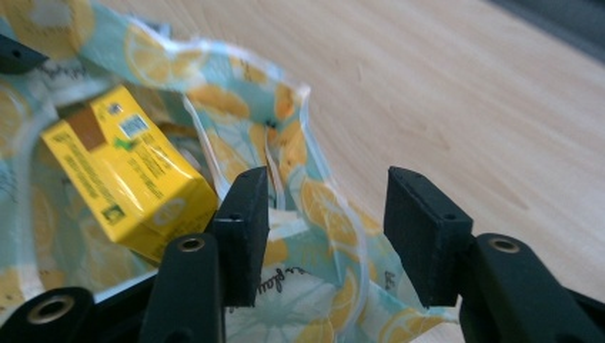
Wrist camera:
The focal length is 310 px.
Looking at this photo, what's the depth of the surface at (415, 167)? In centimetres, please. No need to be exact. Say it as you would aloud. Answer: twenty-five centimetres
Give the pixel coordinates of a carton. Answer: (120, 172)
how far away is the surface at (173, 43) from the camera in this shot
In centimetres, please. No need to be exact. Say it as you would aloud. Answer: seventeen centimetres
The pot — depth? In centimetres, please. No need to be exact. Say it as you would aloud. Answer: not found
